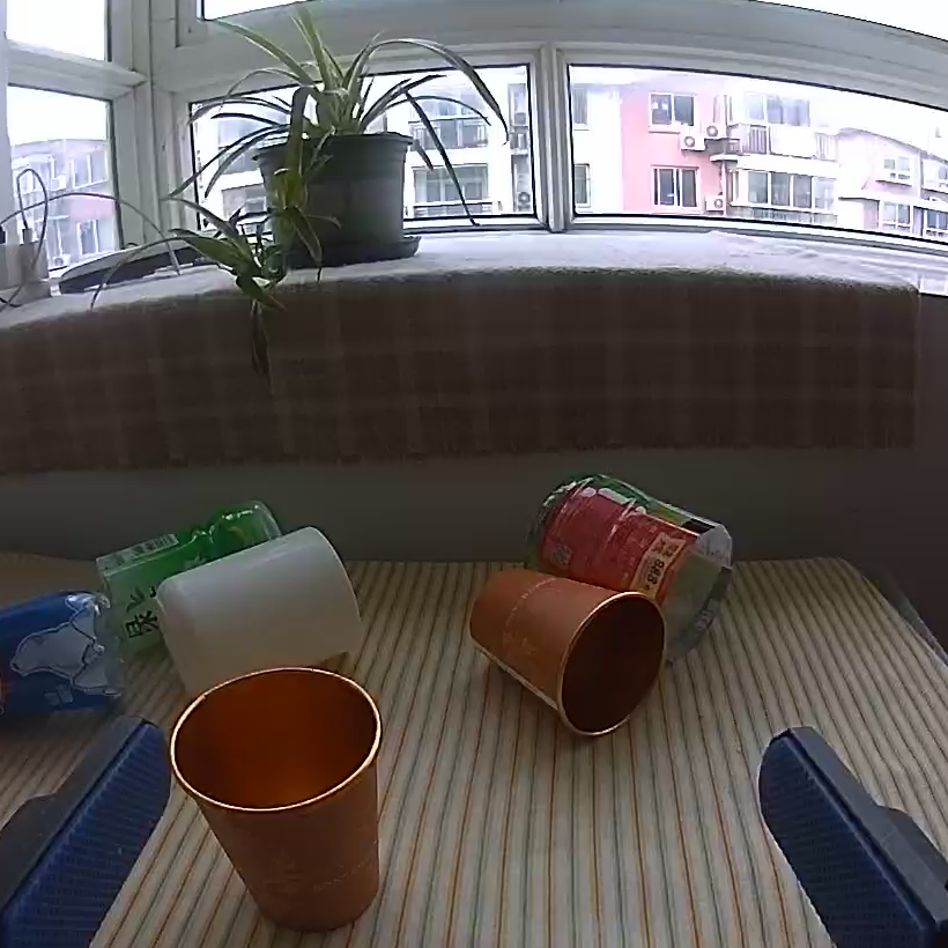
What does the orange cup at x=560, y=642 measure across? Answer in m.
0.059m.
How long would the orange cup at x=560, y=642 be if I held it up to a ruler? Answer in m.
0.098m.
